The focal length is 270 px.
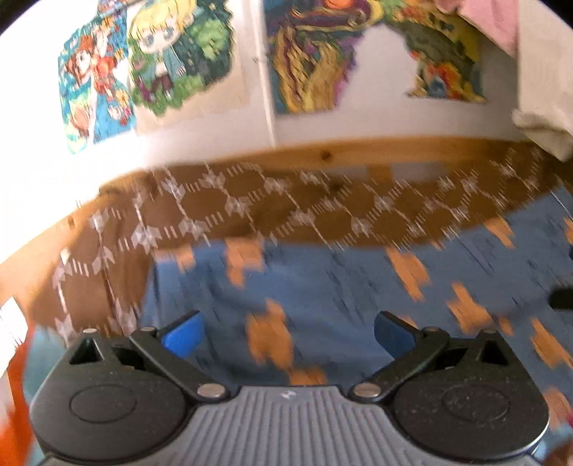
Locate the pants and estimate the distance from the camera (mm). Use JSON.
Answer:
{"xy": [322, 287], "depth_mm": 297}

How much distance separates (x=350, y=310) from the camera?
276 millimetres

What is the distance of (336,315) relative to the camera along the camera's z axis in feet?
0.89

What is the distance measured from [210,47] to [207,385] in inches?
23.60

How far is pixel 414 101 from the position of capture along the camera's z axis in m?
0.48

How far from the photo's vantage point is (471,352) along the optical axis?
6.4 centimetres

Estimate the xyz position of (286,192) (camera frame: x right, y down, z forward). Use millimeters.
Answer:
(-5, -84, 402)

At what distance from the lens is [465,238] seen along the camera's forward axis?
331mm

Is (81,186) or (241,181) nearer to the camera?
(241,181)

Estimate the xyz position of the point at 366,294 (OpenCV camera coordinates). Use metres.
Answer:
(0.088, 0.053, 0.293)

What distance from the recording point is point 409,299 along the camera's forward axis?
281 mm

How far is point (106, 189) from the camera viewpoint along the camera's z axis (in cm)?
44.7

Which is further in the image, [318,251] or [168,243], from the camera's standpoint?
[318,251]

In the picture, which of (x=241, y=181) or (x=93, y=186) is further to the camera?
(x=93, y=186)

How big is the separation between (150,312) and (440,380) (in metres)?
0.24

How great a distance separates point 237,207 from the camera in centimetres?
37.1

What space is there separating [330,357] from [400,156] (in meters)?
0.42

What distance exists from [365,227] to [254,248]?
19.8cm
